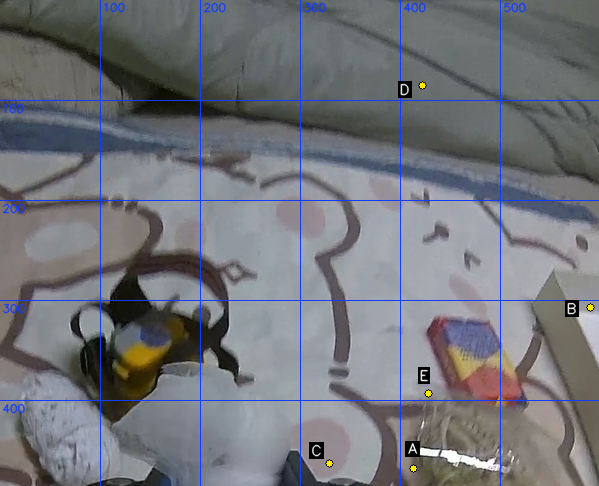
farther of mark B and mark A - Mark B
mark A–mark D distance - 55 centimeters
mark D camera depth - 66 centimeters
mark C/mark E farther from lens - Mark E
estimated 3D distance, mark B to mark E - 26 centimeters
